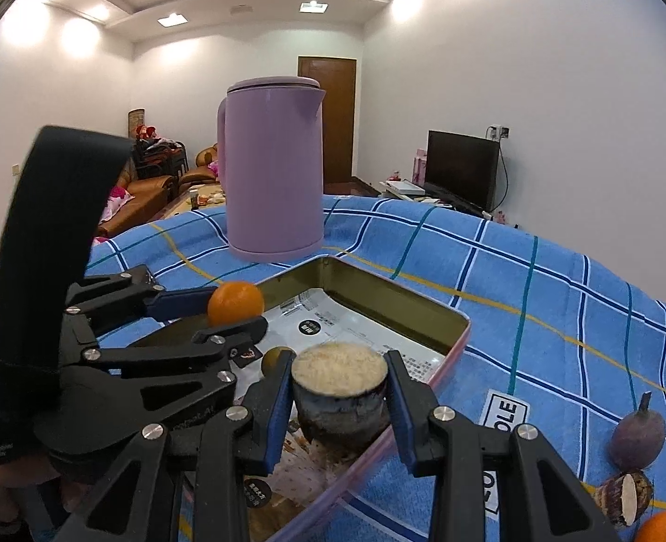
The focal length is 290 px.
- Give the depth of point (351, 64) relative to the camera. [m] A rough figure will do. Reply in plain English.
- I'd estimate 3.6 m.
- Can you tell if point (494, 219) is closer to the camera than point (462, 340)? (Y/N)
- N
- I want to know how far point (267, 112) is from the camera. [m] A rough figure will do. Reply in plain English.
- Depth: 0.3 m.
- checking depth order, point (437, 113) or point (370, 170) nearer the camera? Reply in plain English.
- Point (437, 113), by the look of it.
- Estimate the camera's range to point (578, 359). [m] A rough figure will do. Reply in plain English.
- Close to 0.2 m.
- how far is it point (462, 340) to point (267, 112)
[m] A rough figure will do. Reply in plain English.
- About 0.3 m apart.
